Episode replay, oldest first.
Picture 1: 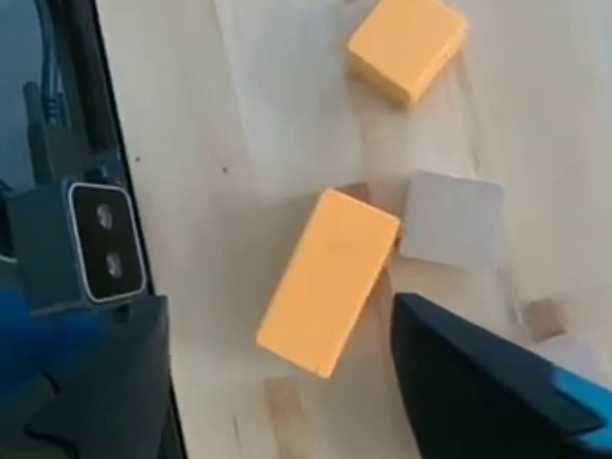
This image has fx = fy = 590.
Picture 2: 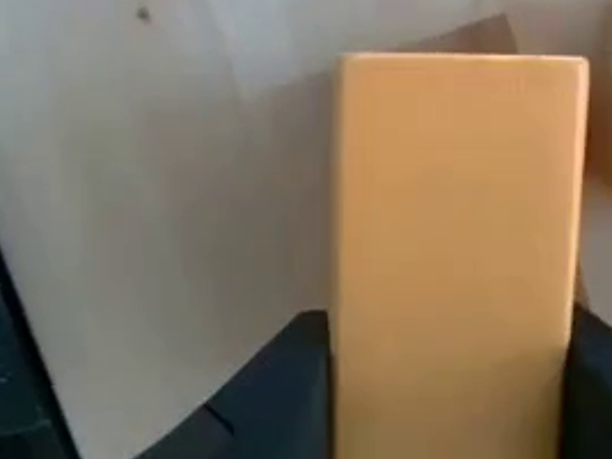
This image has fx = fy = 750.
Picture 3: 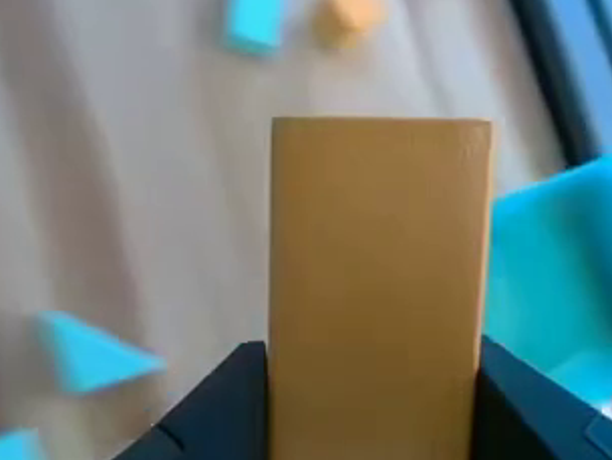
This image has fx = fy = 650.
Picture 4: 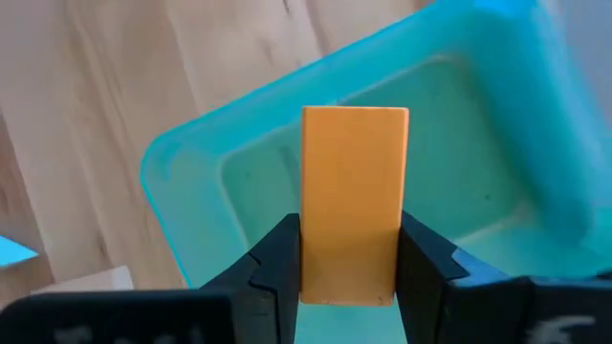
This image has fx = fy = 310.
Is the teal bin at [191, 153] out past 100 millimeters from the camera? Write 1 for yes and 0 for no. 1
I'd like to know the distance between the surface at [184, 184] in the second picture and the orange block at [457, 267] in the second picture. 54 millimeters.
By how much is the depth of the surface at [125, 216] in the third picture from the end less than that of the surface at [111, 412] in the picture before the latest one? 185 millimeters.
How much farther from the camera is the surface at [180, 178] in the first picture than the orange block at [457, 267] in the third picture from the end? 152 millimeters.
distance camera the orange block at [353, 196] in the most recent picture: 88 millimeters.
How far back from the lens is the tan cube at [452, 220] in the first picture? 199 millimeters.
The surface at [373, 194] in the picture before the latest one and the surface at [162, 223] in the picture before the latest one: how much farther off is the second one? 261 millimeters.
